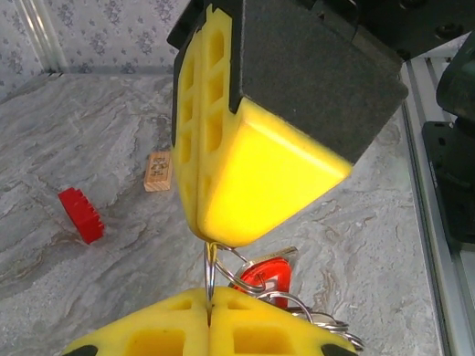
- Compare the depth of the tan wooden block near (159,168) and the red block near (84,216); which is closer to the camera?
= red block
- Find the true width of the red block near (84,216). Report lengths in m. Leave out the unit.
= 0.026
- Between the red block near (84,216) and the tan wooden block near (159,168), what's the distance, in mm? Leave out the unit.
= 112
